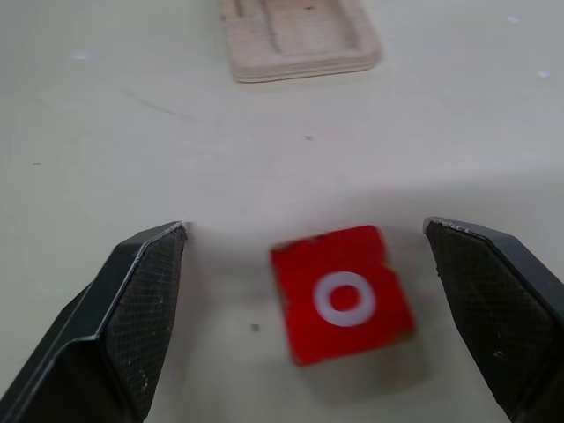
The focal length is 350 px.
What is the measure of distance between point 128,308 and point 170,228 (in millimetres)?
28

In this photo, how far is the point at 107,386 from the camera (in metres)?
0.06

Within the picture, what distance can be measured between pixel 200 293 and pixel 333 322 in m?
0.04

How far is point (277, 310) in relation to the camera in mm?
96

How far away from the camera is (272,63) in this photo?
0.436 ft

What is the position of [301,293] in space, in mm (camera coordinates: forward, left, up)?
(92, -6, -22)

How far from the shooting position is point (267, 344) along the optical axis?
9.1 centimetres

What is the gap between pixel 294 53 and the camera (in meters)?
0.14

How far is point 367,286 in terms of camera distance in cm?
9.2

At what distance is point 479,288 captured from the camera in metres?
0.08

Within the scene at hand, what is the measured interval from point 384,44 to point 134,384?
149 mm

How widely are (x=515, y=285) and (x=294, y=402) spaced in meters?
0.06

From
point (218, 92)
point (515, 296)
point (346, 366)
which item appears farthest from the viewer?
point (218, 92)

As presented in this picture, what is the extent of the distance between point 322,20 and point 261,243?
10.2 centimetres

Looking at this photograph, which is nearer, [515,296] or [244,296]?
[515,296]

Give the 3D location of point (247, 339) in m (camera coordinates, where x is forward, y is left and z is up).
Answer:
(0.092, 0.008, -0.034)

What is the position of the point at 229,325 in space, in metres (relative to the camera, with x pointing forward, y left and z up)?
(0.093, 0.013, -0.031)

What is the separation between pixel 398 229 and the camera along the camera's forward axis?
4.14 inches

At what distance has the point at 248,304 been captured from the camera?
3.78 inches

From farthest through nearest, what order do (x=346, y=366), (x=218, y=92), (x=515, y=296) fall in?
(x=218, y=92)
(x=346, y=366)
(x=515, y=296)

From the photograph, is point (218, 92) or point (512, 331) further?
point (218, 92)

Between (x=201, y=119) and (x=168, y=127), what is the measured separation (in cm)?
1.2
